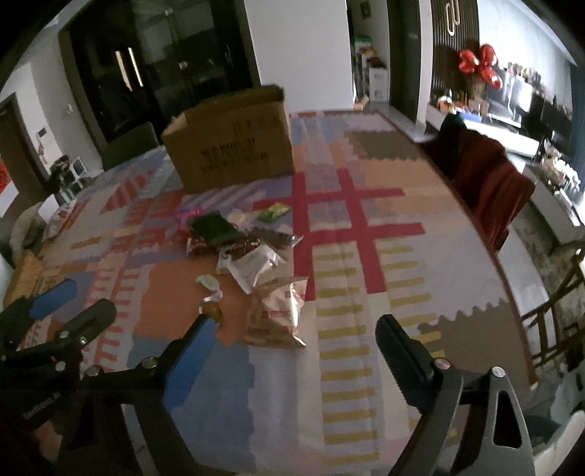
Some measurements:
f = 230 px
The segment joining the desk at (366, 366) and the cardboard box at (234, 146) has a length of 385 mm.
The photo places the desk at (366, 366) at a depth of 203 mm.
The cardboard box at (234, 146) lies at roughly 356 mm from the camera.
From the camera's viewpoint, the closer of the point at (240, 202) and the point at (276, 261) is the point at (276, 261).
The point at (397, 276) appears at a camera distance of 261 mm.
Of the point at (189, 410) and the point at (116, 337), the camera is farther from the point at (116, 337).
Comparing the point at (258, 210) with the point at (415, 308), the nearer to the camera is the point at (415, 308).
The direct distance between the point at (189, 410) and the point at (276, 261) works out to 211 mm.
